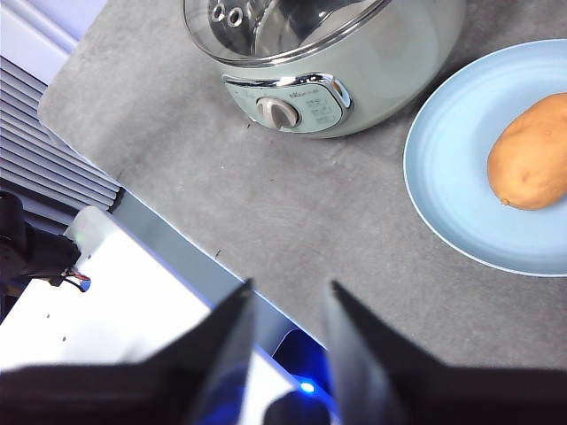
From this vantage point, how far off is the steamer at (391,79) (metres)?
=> 0.336 metres.
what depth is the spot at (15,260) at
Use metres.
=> 0.435 metres.
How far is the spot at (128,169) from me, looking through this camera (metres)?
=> 0.553 metres.
